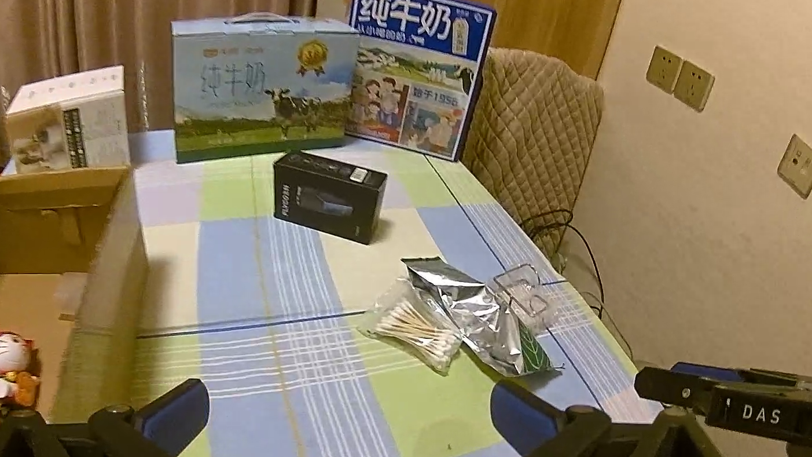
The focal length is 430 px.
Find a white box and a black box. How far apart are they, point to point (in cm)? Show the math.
White box: pixel (67, 121), depth: about 46.1 cm
Black box: pixel (324, 194), depth: about 48.6 cm
Difference across the image: about 37.0 cm
Depth difference = 48.6 - 46.1 = 2.5 cm
Straight-line distance = sqrt(difference across the image^2 + depth difference^2) = sqrt(37.0^2 + 2.5^2) = 37.1 cm
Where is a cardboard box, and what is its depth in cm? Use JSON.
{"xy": [253, 84], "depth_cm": 55.7}
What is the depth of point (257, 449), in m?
0.308
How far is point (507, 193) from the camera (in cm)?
90.5
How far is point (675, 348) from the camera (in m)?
0.752
